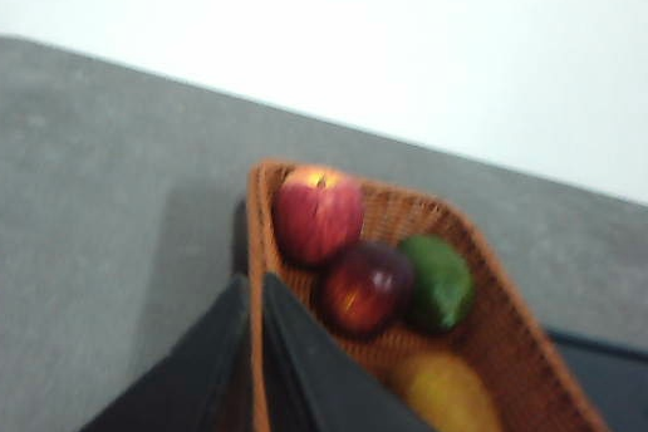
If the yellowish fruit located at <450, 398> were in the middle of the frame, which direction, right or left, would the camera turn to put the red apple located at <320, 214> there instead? Left
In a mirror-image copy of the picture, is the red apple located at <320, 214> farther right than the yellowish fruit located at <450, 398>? Yes
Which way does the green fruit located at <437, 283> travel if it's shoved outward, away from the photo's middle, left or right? Right
